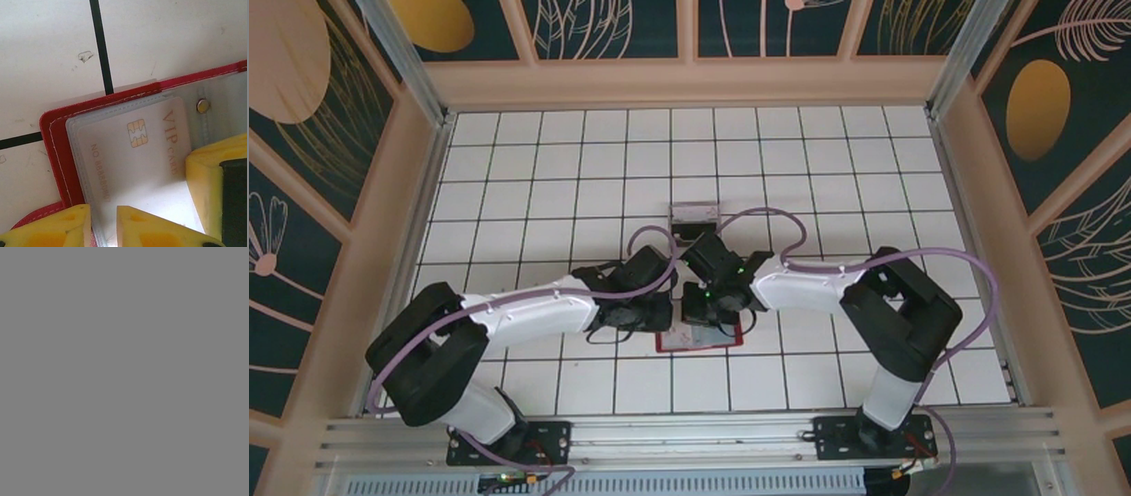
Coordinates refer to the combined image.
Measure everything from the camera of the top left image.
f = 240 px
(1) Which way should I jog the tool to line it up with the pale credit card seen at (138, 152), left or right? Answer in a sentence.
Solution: Measured against the claw, the pale credit card seen at (138, 152) lies right.
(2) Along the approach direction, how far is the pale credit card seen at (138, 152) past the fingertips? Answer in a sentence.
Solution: Along where the gripper points, the separation between its tips and the pale credit card seen at (138, 152) is 2.3 centimeters.
